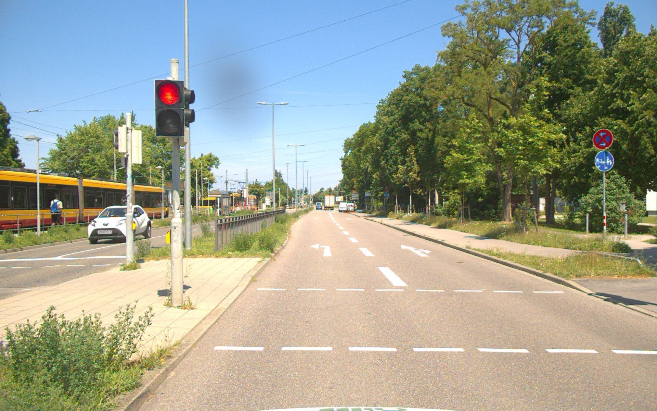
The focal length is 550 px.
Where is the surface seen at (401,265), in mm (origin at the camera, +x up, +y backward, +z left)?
(-1497, -13584, -1668)

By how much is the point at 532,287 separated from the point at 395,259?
5435 mm

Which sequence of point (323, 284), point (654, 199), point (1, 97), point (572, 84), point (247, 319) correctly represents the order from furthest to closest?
point (1, 97) > point (654, 199) > point (572, 84) > point (323, 284) > point (247, 319)

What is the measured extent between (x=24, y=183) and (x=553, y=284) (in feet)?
103

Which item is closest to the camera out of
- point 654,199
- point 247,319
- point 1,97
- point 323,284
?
point 247,319

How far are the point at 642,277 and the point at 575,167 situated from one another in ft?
73.3

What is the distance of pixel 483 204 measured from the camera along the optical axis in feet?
140

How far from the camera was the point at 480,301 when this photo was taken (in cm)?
887

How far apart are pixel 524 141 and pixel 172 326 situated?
18.4 metres

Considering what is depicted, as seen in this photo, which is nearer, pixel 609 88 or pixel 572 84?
pixel 609 88

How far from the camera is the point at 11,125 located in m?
75.6

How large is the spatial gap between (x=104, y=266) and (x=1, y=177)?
2031 centimetres

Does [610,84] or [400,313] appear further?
[610,84]

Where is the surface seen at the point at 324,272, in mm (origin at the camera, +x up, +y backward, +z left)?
(-1479, -12274, 199)

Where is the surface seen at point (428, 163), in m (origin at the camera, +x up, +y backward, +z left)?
(2.75, -41.26, -7.07)

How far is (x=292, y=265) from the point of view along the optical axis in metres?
13.4

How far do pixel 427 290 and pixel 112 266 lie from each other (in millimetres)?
8391

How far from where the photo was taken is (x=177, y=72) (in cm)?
773

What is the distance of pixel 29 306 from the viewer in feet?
24.8

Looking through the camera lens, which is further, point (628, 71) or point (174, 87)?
point (628, 71)

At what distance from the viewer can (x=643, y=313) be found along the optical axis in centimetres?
792

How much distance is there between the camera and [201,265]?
41.1 feet

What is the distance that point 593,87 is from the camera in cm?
3710
